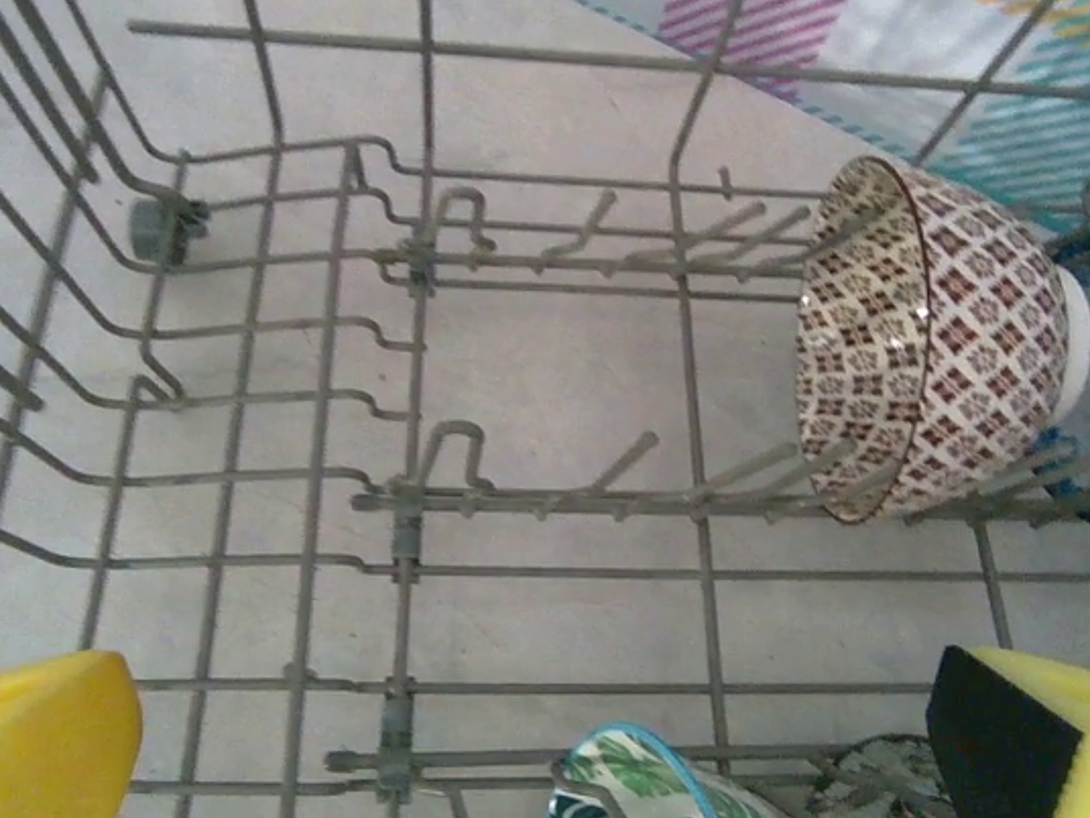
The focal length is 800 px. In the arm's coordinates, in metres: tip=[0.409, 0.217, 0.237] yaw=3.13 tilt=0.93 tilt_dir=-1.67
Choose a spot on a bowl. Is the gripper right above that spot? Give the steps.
Bowl: at (932, 302)
Spot straight below the gripper: (462, 758)
Offset right in the image ≈ 0.109 m
Offset up in the image ≈ 0.100 m
Image right, in the arm's axes = (cos(yaw), sin(yaw)) = (cos(3.13), sin(3.13)) = (-1.000, 0.012)
Image up, in the arm's axes = (-sin(yaw), cos(yaw)) = (-0.012, -1.000)
Move = offset right × image right + offset up × image up = 0.109 × (-1.000, 0.012) + 0.100 × (-0.012, -1.000) = (-0.110, -0.099) m
Goal = tip + move = (0.409, 0.217) + (-0.110, -0.099) = (0.299, 0.118) m
Distance to move = √((-0.110)² + (-0.099)²) = 0.148 m
Lined up (within 0.02 m)? 0.148 ≥ 0.02, so no
